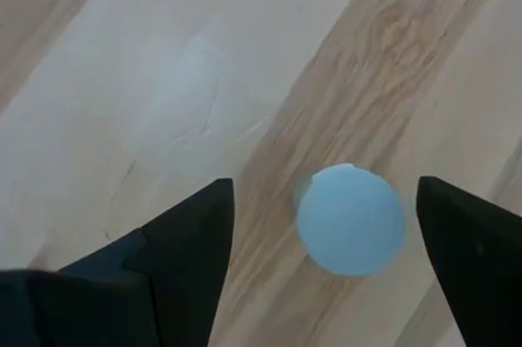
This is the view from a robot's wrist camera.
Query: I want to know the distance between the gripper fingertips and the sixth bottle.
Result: 8 millimetres
